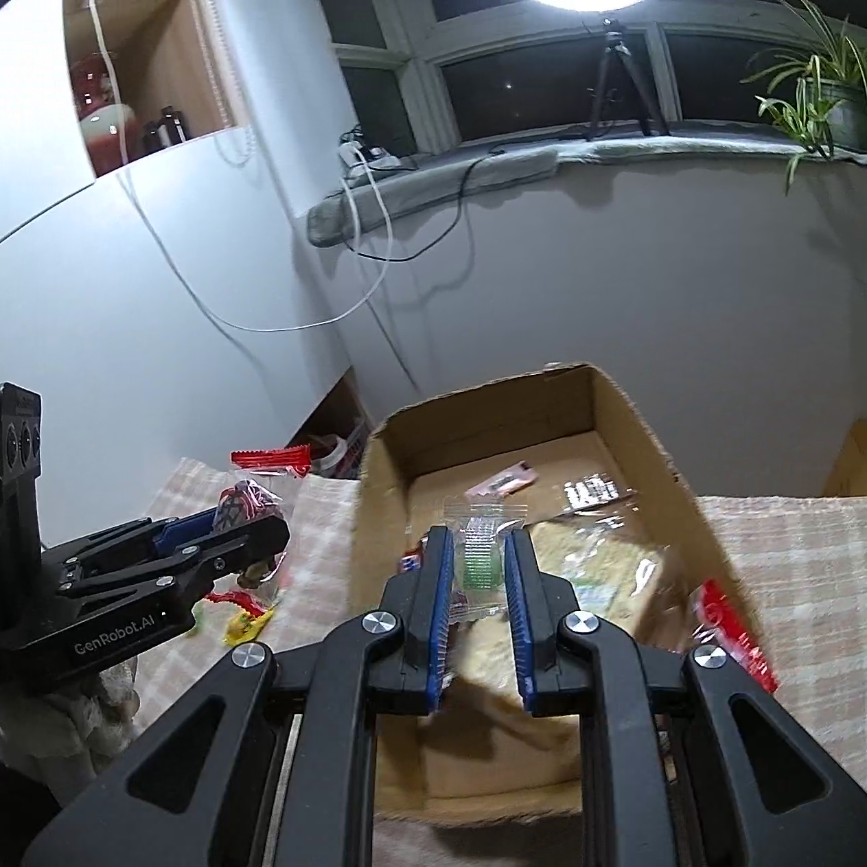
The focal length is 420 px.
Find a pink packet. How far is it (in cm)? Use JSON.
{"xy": [502, 480], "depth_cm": 29.6}
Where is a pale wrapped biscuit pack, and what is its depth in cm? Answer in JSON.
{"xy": [602, 563], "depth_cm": 19.6}
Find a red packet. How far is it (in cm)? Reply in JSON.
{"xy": [725, 620], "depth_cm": 13.0}
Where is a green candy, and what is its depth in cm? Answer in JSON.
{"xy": [482, 549], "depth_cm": 12.6}
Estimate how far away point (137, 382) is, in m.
0.40
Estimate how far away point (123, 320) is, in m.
0.37
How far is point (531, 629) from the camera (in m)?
0.08
